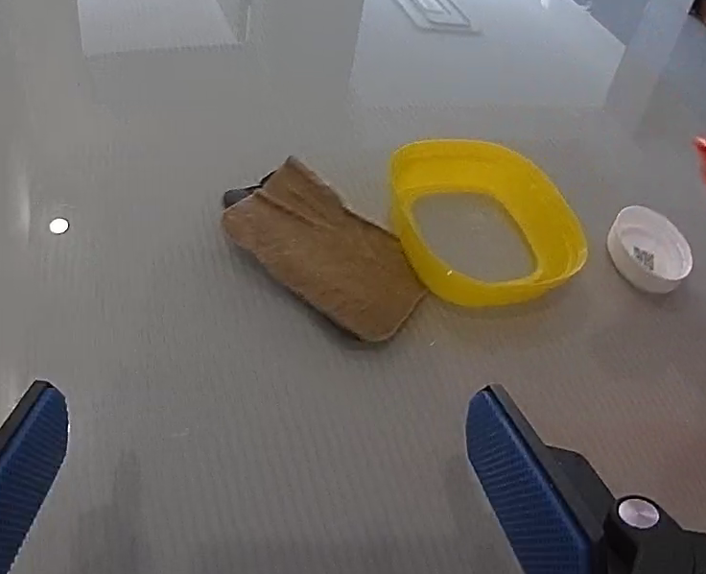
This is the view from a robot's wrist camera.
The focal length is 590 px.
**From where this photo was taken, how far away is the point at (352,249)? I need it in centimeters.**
approx. 20 cm

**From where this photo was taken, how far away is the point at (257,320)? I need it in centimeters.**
approx. 18 cm

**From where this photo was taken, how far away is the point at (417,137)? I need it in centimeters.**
approx. 26 cm

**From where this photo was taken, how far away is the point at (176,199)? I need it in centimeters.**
approx. 21 cm

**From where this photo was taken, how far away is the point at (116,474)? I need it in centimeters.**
approx. 14 cm

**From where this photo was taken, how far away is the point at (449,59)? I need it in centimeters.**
approx. 31 cm

